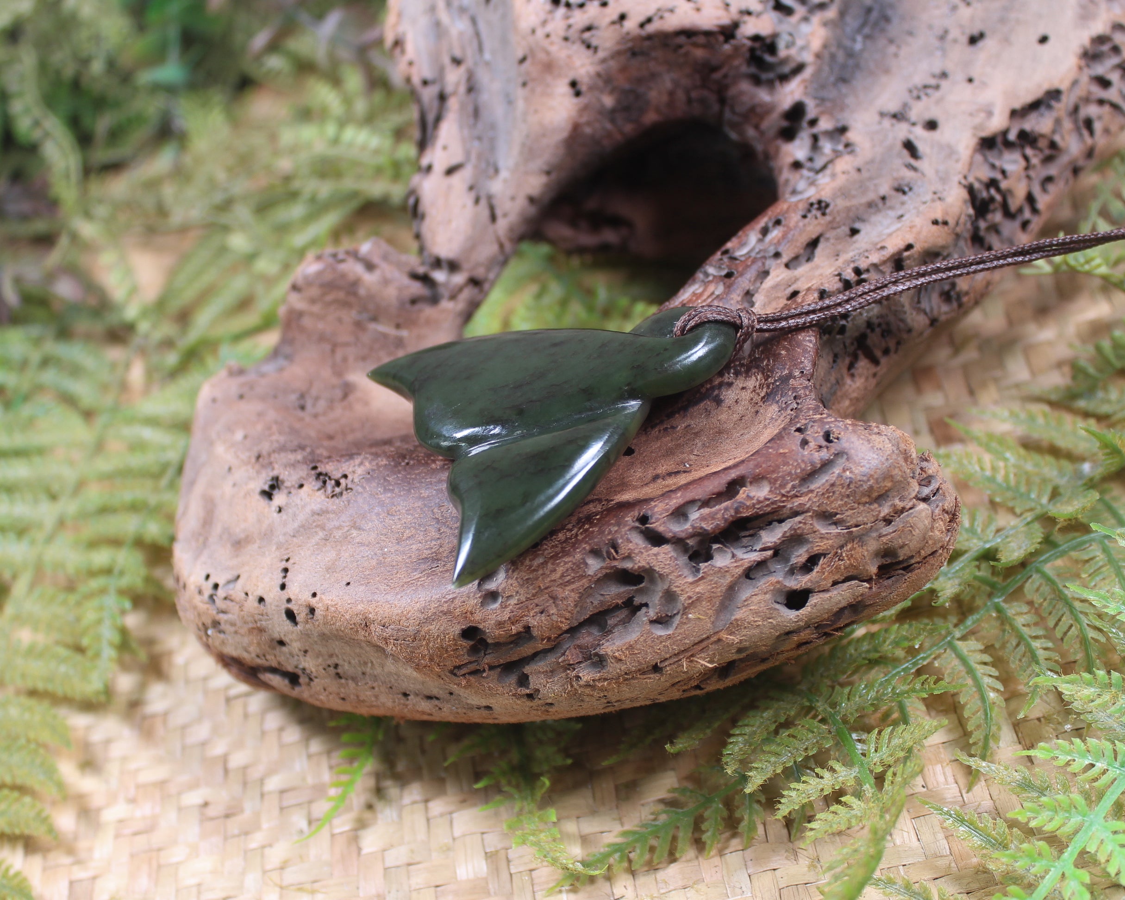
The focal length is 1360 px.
Depth estimate for the cord loop through pendant at (721, 316), please. In mm, please.
189
Work out how far the cord loop through pendant at (721, 316) is from the greenstone whale tail pendant at (540, 419). In mm, please.
29
What depth would a depth sensor at the camera report for the greenstone whale tail pendant at (540, 419) (mm)?
187
